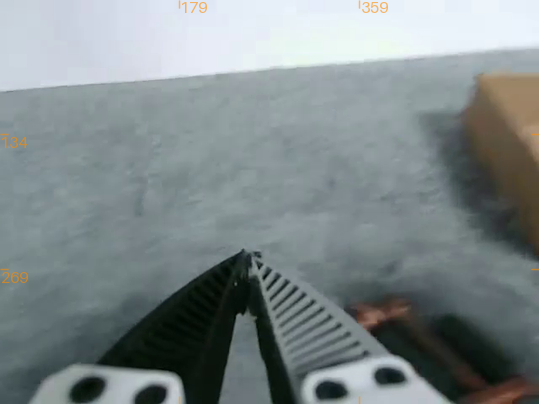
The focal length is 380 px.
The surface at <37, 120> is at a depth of 0.388 m.
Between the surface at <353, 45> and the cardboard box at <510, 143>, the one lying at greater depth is the surface at <353, 45>.
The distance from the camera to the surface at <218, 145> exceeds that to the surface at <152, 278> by 0.107 m.
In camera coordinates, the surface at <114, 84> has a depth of 0.438 m.
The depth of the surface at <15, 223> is 0.282 m.
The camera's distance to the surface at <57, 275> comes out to 0.246 m.
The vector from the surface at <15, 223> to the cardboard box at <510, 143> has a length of 0.360 m.
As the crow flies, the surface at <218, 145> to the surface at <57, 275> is 0.169 m.
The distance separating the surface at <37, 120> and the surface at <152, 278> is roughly 0.256 m.
